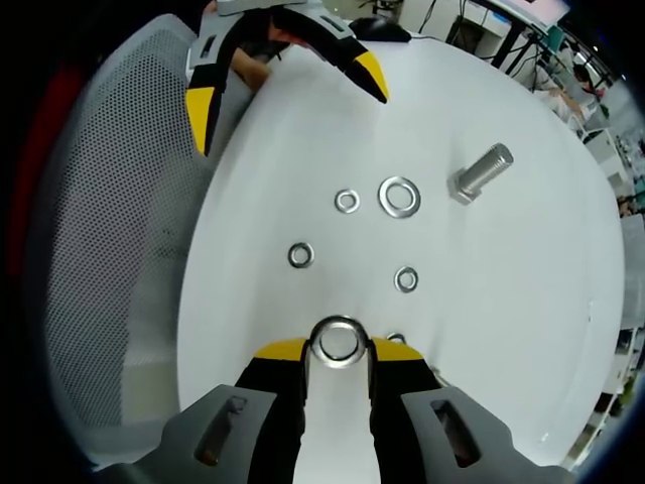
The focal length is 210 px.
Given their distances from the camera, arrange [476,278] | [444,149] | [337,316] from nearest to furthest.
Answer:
[337,316] → [476,278] → [444,149]

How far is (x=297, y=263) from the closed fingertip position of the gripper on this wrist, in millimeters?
63

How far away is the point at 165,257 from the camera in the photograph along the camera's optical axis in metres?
0.170

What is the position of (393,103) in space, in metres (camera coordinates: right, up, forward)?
(0.068, 0.151, 0.183)

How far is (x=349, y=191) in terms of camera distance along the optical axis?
16.5cm

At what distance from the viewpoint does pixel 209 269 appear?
0.156m

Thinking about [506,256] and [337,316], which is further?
[506,256]

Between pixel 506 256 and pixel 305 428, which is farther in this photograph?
pixel 506 256

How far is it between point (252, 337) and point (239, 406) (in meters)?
0.104

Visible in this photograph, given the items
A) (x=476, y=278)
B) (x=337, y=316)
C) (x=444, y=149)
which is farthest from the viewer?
(x=444, y=149)

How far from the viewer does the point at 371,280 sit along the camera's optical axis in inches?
6.03

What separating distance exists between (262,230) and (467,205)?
17.7 cm

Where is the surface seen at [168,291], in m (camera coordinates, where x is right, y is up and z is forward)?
(-0.171, -0.049, 0.176)

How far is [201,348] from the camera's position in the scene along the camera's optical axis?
14.4cm

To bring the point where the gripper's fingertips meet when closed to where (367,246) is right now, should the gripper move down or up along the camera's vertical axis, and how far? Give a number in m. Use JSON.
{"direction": "up", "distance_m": 0.061}

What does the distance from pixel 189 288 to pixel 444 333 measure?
21.6 centimetres

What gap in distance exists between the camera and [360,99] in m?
0.183

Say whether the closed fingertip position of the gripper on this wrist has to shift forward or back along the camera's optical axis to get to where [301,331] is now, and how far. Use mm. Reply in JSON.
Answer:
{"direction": "forward", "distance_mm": 22}

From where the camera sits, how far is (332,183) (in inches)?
6.55

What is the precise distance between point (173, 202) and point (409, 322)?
237 millimetres

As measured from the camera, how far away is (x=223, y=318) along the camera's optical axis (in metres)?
0.149

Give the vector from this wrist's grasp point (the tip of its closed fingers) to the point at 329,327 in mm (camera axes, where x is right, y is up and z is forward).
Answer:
(-4, 11, 2)

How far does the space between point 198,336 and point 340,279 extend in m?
0.132

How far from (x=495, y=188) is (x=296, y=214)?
0.654 ft

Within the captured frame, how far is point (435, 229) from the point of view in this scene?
0.522 ft

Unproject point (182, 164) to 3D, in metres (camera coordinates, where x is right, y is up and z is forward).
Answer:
(-0.145, 0.080, 0.164)
